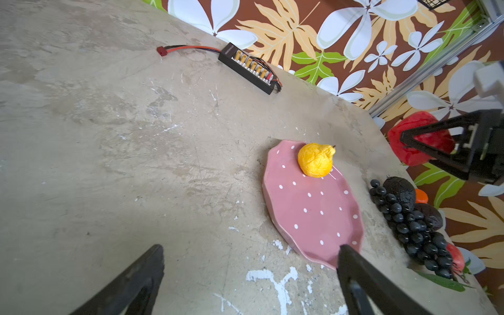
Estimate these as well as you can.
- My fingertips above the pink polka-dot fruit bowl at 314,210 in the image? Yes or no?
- no
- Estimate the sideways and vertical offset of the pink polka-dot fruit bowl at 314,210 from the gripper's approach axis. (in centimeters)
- right: 10.0 cm and down: 11.0 cm
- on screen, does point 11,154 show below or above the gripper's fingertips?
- above
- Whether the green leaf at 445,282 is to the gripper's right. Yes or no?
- yes
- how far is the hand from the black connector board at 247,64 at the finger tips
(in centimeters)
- 39.9 cm
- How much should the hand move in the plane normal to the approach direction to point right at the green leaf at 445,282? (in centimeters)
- right: 34.1 cm and down: 23.8 cm
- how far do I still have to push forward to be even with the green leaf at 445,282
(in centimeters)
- 11.9 cm
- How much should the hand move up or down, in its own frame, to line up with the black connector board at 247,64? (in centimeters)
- up: 7.9 cm
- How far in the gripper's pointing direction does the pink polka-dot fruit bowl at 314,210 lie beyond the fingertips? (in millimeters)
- 149 mm
